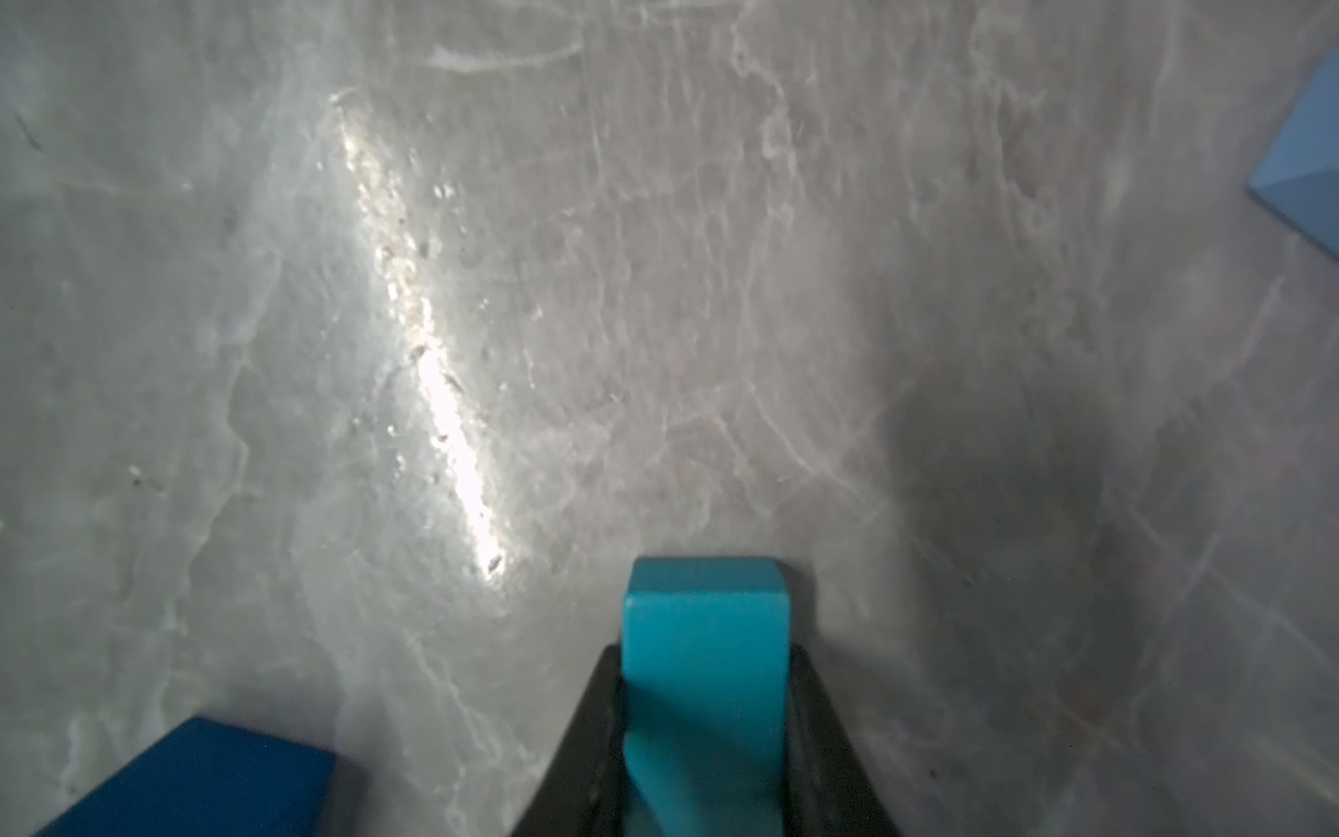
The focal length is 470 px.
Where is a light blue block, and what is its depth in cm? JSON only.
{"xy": [704, 608], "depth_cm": 7.7}
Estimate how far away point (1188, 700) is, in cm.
9.7
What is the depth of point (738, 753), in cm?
7.9
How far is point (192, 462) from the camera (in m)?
0.083
